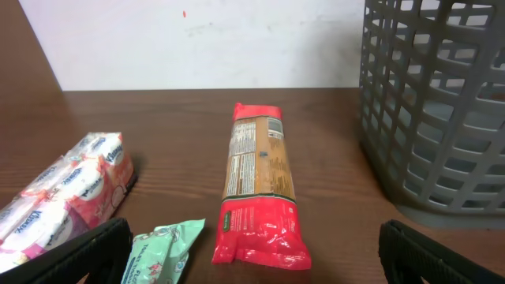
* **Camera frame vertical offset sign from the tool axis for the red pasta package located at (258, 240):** down
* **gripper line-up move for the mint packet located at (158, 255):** 7.9 cm left and 10.5 cm down
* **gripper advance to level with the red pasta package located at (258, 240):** 10.8 cm
